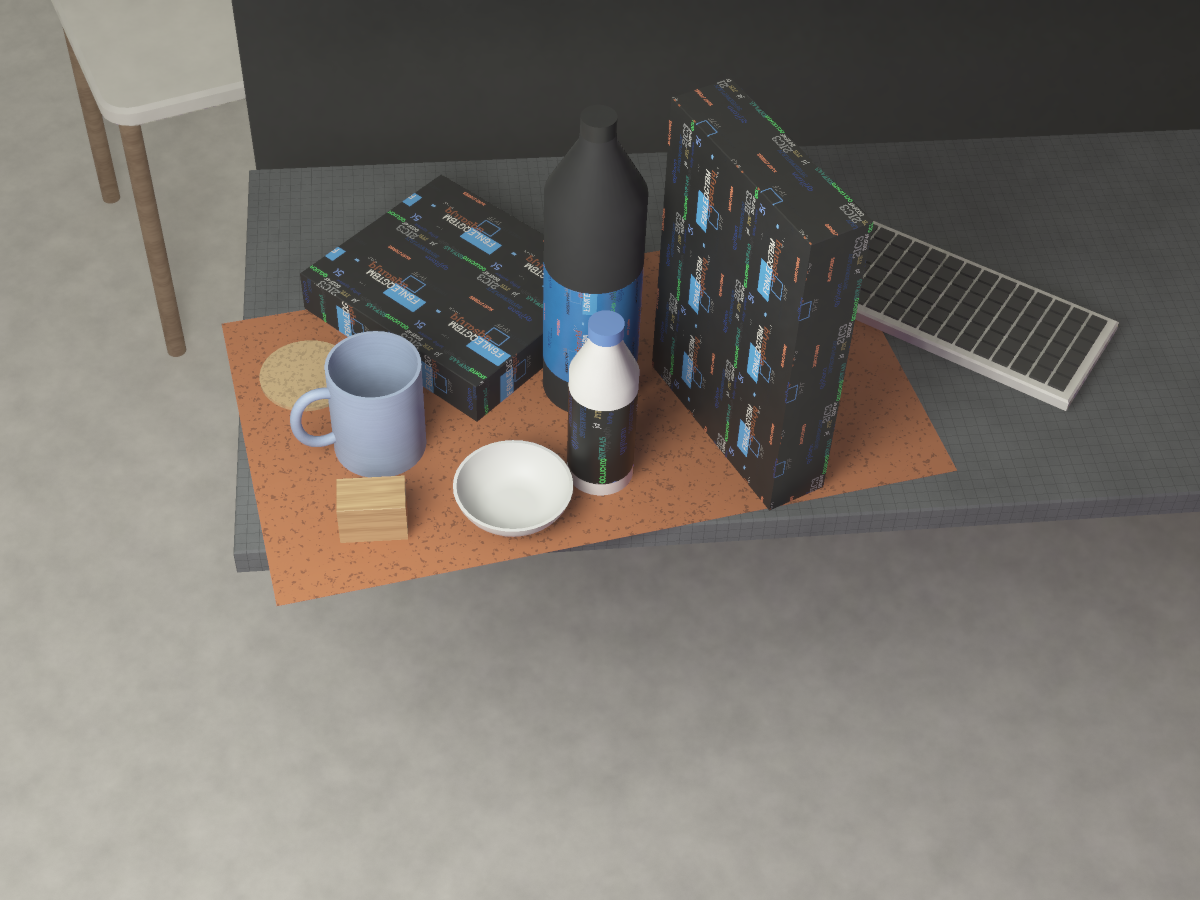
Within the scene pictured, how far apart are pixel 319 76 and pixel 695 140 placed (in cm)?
67.0

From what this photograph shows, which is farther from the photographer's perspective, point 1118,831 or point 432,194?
point 1118,831

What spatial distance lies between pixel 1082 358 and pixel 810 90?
1.751 ft

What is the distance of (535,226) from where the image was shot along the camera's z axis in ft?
5.962

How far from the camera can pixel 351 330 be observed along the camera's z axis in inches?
66.55

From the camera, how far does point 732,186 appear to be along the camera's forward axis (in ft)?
4.648

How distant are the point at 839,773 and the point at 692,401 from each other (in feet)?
2.520

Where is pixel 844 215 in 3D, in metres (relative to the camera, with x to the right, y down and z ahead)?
(0.187, -0.180, 1.363)

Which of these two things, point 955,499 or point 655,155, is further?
point 655,155

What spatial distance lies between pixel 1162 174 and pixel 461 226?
758 millimetres

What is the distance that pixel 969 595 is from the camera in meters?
2.412

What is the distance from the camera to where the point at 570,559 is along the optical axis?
95.80 inches

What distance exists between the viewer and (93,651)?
7.578ft

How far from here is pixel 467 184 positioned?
6.095ft

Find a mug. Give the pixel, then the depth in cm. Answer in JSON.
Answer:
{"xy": [368, 422], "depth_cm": 153.2}

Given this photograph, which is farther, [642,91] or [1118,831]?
[1118,831]

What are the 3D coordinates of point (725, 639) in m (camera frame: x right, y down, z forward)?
(0.166, 0.250, 2.352)

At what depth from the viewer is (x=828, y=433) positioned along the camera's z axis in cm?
153.7
